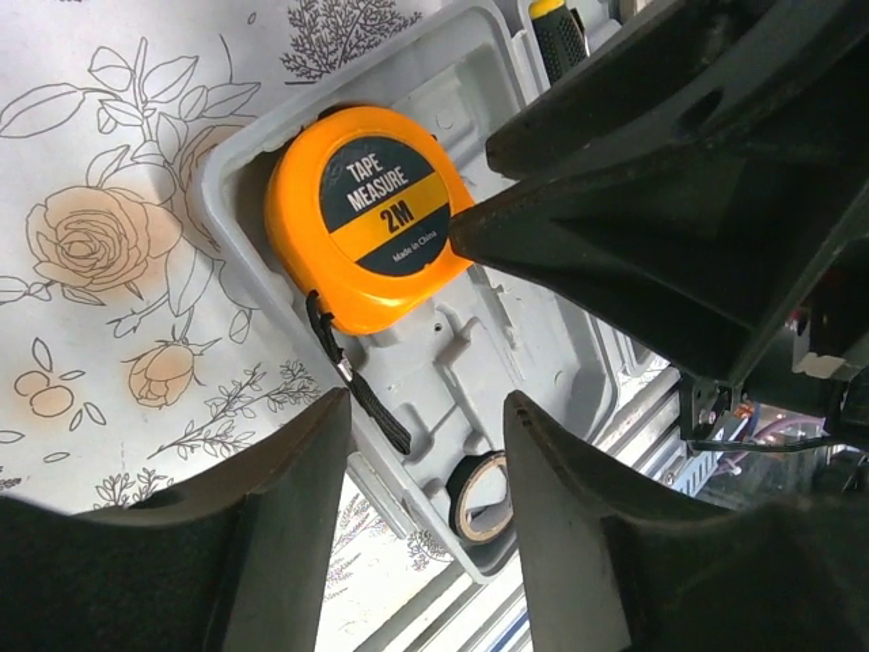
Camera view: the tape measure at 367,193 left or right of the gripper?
Left.
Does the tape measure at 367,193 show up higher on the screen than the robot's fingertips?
Yep.
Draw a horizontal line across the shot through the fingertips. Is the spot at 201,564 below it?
Yep.
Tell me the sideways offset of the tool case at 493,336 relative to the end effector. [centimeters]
Right 2.7cm.
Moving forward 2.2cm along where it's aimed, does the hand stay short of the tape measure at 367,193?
Yep.
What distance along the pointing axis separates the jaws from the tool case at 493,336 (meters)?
Around 0.055m.
